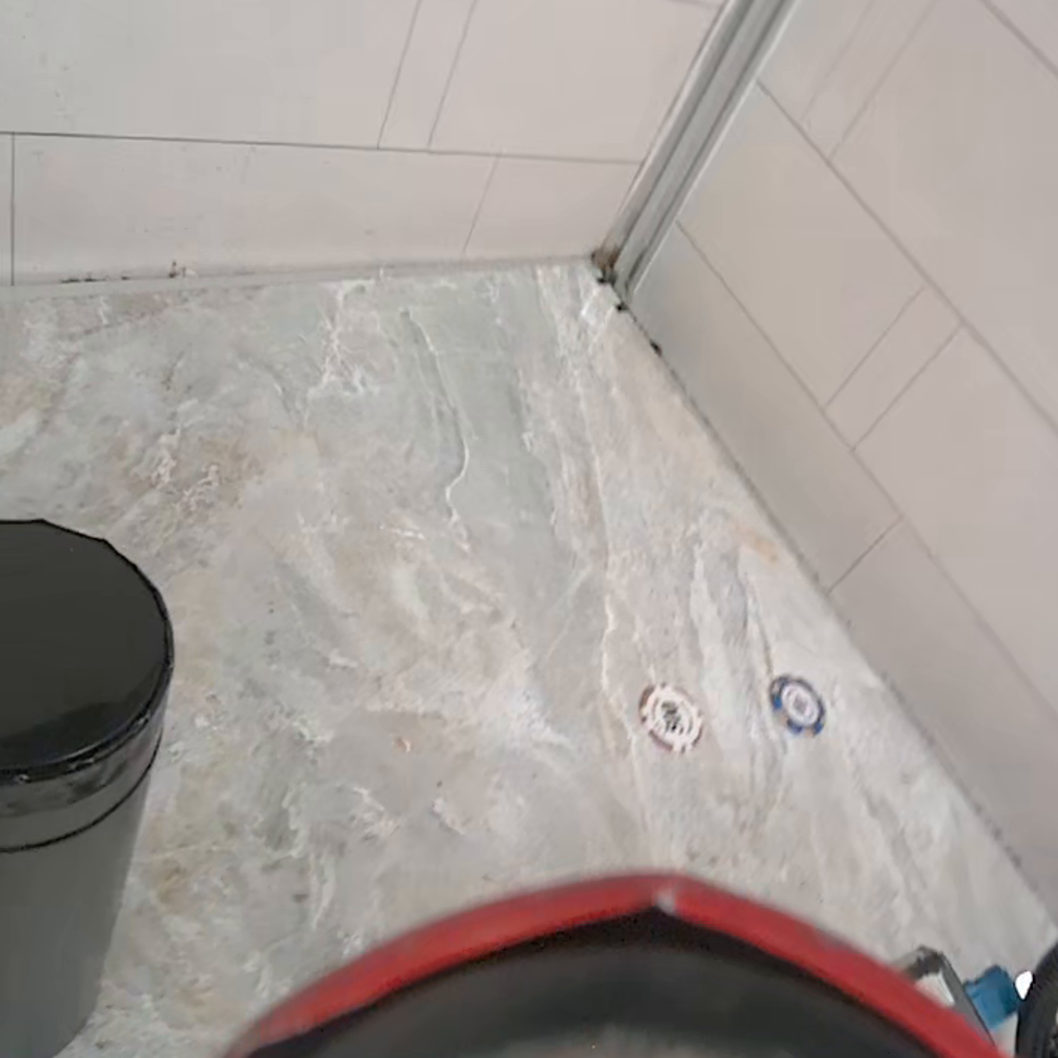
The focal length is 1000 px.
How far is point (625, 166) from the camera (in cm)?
77.0
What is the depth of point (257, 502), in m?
0.53
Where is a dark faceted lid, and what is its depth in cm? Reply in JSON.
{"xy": [11, 640], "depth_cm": 21.4}
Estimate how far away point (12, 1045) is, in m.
0.32
